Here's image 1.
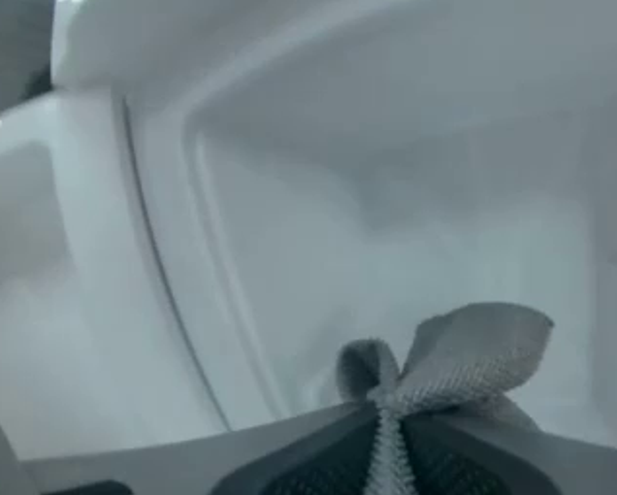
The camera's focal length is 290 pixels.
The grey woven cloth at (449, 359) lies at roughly 9.0 cm from the camera.
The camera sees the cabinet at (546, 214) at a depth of 17.6 cm.
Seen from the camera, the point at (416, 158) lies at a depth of 21.3 cm.
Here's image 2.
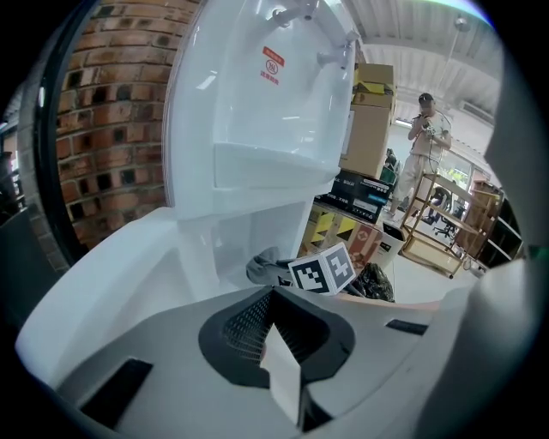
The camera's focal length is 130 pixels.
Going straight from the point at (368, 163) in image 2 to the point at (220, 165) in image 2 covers 42.8 cm.
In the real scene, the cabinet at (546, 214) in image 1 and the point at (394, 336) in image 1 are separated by 16.9 cm, point to point.
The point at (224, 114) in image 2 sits 9.0 cm from the camera.
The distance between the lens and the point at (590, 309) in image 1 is 16.3 cm.
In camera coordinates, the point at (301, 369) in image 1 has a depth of 16.0 cm.
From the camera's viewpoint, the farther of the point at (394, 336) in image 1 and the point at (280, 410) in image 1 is the point at (394, 336) in image 1.
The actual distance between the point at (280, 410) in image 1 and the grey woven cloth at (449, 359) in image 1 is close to 9.3 cm.
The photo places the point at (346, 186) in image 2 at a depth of 44.5 cm.
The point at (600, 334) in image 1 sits 15.6 cm from the camera.
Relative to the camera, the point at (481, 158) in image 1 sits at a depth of 19.2 cm.
